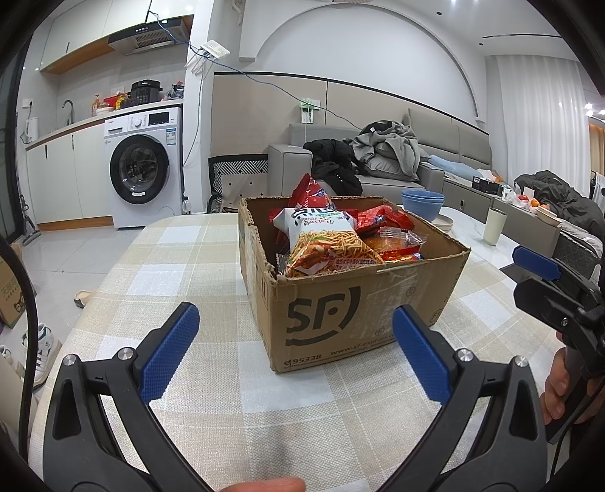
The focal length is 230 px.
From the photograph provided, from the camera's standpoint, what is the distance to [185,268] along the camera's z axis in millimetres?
402

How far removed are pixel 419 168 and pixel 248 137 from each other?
2053mm

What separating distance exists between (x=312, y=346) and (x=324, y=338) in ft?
0.048

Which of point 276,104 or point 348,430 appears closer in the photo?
point 348,430

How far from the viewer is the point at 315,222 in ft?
0.727

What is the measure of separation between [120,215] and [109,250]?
0.409m

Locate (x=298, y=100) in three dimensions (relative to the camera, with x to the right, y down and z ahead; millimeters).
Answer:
(16, -1681, 2454)

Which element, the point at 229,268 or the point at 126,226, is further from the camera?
the point at 126,226

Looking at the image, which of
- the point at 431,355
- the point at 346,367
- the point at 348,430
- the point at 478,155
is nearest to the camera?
the point at 431,355

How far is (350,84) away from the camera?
2449 mm

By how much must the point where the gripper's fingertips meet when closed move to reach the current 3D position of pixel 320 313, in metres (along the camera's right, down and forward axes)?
(0.020, 0.026, 0.059)

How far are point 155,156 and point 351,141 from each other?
2193 mm

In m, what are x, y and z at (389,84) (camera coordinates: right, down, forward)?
(1.284, -2.156, 2.522)

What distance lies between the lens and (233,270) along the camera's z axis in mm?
407

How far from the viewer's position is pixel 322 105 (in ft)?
8.309

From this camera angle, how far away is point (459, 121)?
2.895 metres

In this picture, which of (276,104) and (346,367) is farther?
(276,104)

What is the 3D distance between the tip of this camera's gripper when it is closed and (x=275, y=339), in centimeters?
8.1

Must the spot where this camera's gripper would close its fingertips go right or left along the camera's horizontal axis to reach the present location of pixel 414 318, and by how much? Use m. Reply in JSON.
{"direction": "right", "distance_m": 0.055}

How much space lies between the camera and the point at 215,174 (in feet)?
8.517

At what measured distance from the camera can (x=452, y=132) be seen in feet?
9.531

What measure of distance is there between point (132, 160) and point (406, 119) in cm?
343.3

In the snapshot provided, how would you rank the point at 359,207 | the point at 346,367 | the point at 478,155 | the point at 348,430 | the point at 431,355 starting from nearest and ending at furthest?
the point at 431,355
the point at 348,430
the point at 346,367
the point at 359,207
the point at 478,155

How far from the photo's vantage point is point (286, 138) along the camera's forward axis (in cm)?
265.2

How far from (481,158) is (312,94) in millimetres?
3426

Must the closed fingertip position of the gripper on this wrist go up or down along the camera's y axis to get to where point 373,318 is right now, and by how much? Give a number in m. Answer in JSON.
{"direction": "down", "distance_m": 0.043}

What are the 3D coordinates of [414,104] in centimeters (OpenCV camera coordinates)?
(172.4, -199.5, 269.5)
